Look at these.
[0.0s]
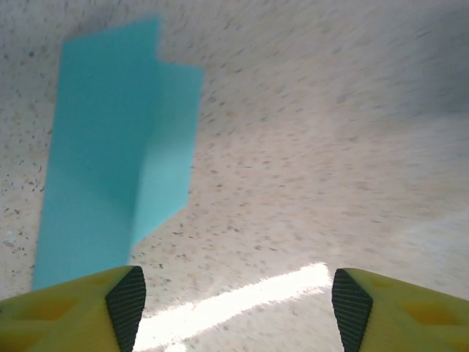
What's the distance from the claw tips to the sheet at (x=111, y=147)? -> about 14.5 cm
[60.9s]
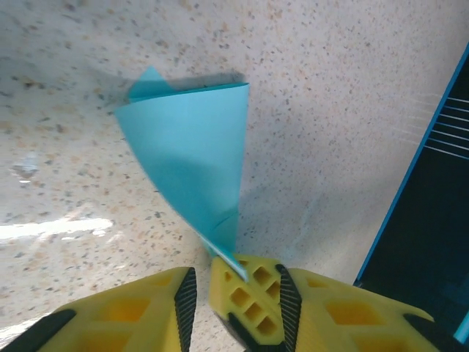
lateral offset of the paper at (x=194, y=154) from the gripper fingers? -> 2.6 cm left
